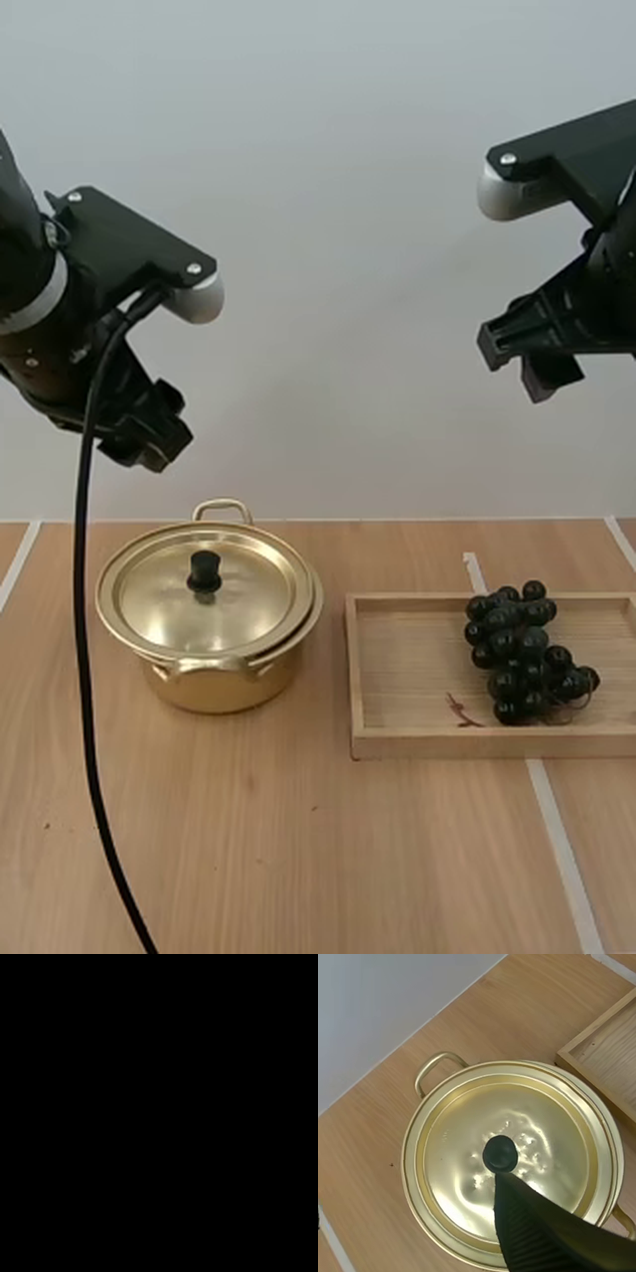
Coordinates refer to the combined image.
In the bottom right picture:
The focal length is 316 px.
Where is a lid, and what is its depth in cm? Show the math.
Position in the image: (529, 1133)
Edges: (410, 1208), (607, 1109)
Apparent size = √((607 − 410)² + (1208 − 1109)²) = 220 px
True size ≈ 18.0 cm
Depth = focal length × true size / apparent size = 316 × 18.0 / 220 = 25.9 cm
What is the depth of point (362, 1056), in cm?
37.9
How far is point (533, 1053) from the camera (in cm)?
35.5
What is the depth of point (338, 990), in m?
0.288
